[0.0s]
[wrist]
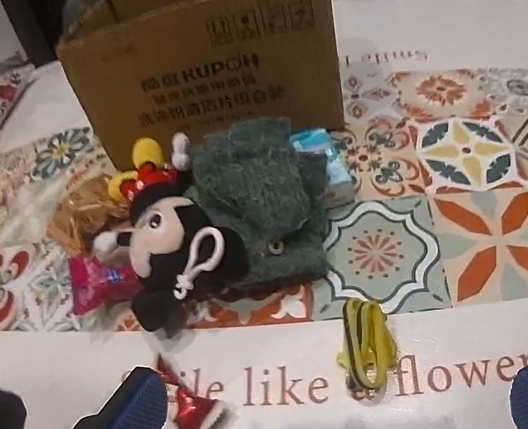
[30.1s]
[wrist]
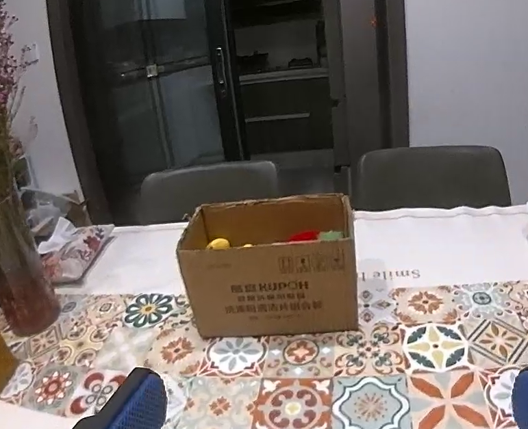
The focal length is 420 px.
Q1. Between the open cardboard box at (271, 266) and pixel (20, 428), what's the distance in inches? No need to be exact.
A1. Straight line: 17 inches.

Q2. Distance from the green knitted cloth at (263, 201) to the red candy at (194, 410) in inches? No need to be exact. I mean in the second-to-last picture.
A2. About 5 inches, straight-line.

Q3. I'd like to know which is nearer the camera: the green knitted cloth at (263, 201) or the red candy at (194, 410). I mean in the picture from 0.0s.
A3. The nearer one is the red candy.

